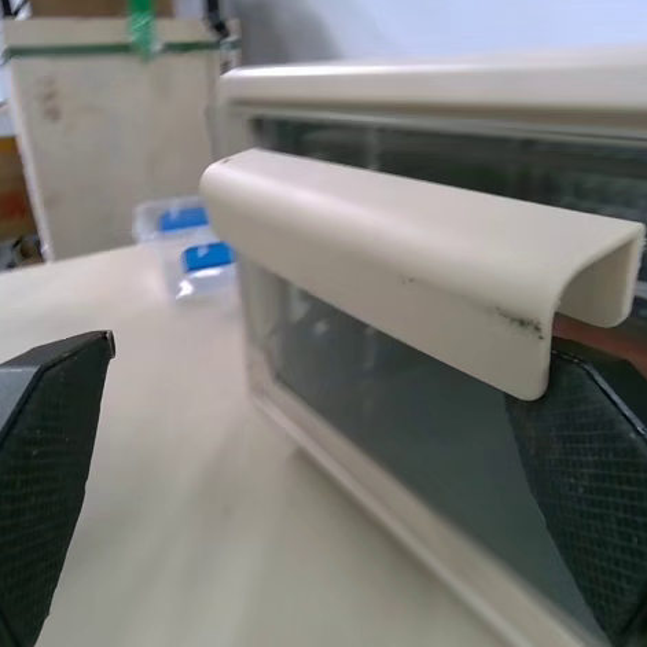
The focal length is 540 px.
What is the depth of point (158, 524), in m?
0.27
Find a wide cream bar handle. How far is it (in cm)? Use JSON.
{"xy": [425, 261], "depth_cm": 9.6}
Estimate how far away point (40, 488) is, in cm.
7.0
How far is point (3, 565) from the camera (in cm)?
6.2
